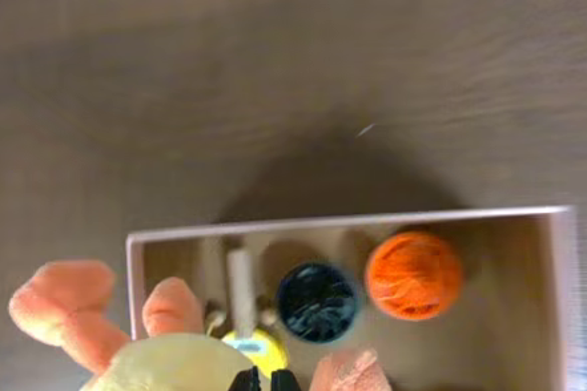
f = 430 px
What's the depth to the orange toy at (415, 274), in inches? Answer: ~9.6 in
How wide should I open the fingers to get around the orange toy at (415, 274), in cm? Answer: ~5.3 cm
